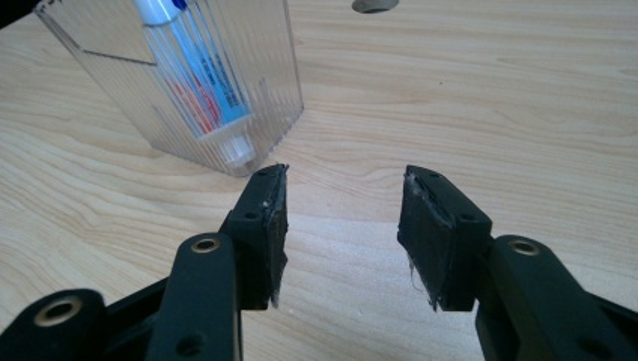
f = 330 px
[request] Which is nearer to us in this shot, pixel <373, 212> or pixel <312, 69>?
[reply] pixel <373, 212>
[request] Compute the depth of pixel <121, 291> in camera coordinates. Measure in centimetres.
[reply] 17.8
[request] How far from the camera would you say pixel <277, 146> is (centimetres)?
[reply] 22.8
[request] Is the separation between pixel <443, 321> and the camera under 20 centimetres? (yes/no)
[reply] Yes.
